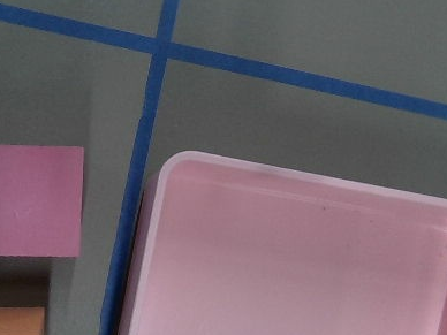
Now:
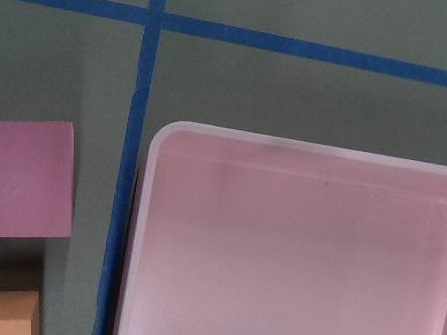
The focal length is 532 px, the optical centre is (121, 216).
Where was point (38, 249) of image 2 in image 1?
[45, 266]
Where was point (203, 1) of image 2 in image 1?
[208, 32]
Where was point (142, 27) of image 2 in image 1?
[149, 55]
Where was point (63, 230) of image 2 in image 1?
[72, 251]
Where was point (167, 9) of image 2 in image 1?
[174, 39]
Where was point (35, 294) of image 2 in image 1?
[41, 310]
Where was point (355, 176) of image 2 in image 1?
[351, 202]
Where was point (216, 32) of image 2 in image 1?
[219, 62]
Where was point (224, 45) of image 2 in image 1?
[227, 74]
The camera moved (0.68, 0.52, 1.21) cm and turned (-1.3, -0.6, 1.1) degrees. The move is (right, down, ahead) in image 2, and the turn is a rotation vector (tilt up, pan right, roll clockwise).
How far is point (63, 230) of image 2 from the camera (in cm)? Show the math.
Match in image 1: (72, 251)
Lens distortion: small
With the camera's turn undone = (72, 251) rotated by (1.3, 0.6, -1.1) degrees = (78, 240)
Shift in x = 78 - 63 = 15 px
Pixels from centre = 78 - 121 = -43 px
Depth = (focal length · move right - pixels from centre · move ahead) / shift = (532 · 0.68 - (-43) · 1.21) / 15 = (361.76 - (-52.03)) / 15 = 413.79 / 15 = 27.6 cm
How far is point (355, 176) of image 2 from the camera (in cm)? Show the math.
Match in image 1: (351, 202)
Lens distortion: small
With the camera's turn undone = (351, 202) rotated by (1.3, 0.6, -1.1) degrees = (357, 185)
Shift in y = 185 - 176 = 9 px, too small to triangulate
Depth ≈ 33.8 cm
